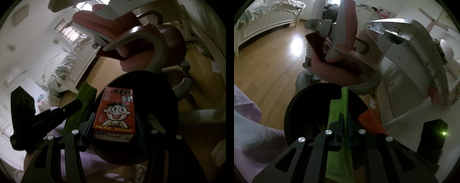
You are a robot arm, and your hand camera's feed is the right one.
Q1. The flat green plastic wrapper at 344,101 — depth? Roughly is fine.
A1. 13 cm

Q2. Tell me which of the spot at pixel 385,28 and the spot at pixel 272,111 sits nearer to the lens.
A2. the spot at pixel 385,28

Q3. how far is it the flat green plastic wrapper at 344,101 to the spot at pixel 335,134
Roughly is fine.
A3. 6 cm

